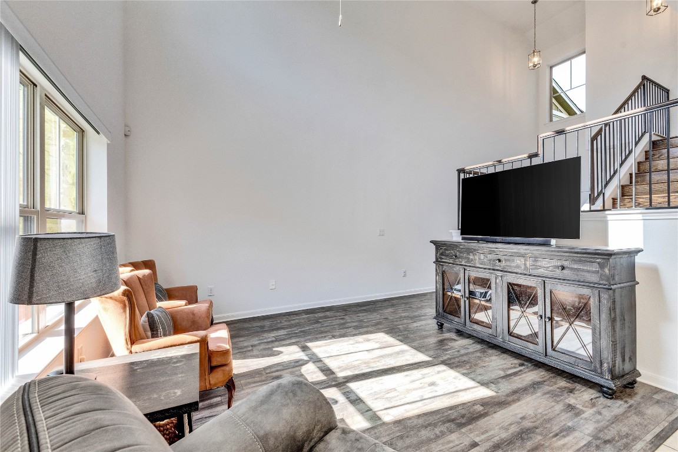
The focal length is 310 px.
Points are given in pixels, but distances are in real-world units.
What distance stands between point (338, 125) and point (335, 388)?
3614mm

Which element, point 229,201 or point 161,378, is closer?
point 161,378

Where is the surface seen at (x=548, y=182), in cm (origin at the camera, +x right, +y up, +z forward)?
(177, 37, 262)

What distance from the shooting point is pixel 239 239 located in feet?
13.4

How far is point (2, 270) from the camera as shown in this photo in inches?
51.3

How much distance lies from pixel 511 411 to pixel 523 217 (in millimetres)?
1605

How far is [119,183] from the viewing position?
3307 millimetres

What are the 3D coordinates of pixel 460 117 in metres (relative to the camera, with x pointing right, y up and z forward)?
(2.25, 2.01, 5.76)

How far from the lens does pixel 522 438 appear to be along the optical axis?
1.75 metres

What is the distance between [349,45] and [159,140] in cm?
306

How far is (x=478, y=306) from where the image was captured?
3.12 metres

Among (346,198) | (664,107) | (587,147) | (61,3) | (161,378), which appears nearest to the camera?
(161,378)

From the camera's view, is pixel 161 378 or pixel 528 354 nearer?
pixel 161 378

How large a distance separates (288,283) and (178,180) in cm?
193

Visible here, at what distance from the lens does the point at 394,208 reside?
5125 millimetres

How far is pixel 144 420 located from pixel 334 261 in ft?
13.2

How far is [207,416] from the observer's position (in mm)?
2010

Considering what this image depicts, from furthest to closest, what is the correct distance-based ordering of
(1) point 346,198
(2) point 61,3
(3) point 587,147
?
(3) point 587,147, (1) point 346,198, (2) point 61,3

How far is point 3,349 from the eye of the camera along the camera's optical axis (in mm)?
1313

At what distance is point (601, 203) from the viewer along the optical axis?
399 centimetres

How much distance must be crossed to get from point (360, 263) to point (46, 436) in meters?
4.46

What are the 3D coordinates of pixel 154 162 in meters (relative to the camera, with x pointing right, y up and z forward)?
(-2.19, 0.75, 3.68)

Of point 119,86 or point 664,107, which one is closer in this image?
point 664,107
